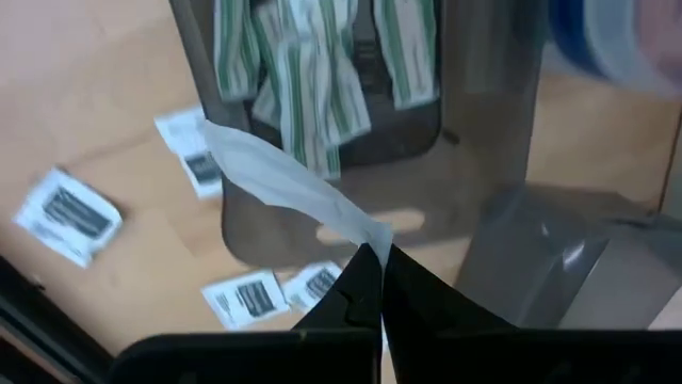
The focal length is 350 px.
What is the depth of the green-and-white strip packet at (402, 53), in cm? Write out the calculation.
Real span ≈ 3.0 cm
Opposite edges: (382, 55), (433, 52)
Span in the image = √((433 − 382)² + (55 − 52)²) = 51 px
Depth = focal length × real span ÷ span in the image = 350 × 3.0 ÷ 51 = 20.6 cm
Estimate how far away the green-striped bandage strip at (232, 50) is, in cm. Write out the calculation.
Real span ≈ 2.3 cm
Opposite edges: (214, 50), (258, 50)
Span in the image = 258 − 214 = 44 px
Depth = focal length × real span ÷ span in the image = 350 × 2.3 ÷ 44 = 18.3 cm
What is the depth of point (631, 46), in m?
0.125
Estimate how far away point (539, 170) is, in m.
0.248
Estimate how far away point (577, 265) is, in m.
0.296
